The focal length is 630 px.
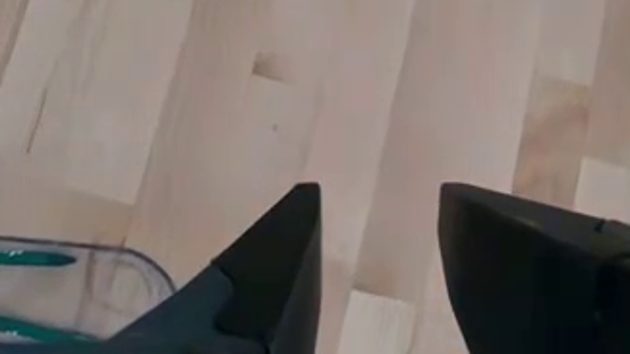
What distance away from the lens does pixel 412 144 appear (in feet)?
1.351

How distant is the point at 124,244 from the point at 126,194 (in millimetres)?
29

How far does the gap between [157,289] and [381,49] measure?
0.206 meters

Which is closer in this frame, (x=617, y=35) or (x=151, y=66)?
(x=151, y=66)

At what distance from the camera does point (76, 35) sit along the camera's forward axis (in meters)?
0.372

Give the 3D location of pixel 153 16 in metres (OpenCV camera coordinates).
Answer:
(-0.100, -0.100, 0.381)

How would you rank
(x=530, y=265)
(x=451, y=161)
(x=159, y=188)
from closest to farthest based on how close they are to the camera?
(x=530, y=265) → (x=159, y=188) → (x=451, y=161)

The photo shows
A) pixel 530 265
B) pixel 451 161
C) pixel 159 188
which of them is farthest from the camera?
pixel 451 161

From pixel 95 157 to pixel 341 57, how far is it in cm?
16.5

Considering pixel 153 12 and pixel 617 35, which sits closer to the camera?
pixel 153 12

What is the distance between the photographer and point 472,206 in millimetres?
91

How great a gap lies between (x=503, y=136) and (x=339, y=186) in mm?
120

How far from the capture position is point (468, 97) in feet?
1.383

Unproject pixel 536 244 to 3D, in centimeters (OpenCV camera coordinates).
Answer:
(2.6, 0.8, 7.5)

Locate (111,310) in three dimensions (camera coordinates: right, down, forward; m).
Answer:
(-0.118, 0.076, 0.370)

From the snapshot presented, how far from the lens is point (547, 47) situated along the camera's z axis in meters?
0.435

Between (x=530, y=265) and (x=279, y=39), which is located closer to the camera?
(x=530, y=265)

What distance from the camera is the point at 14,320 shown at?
14.13 inches

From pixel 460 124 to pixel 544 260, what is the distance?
356 mm

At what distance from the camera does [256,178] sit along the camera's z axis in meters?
0.390

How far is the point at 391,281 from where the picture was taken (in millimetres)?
406

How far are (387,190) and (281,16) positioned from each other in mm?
131

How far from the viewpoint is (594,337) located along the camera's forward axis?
6.6 centimetres
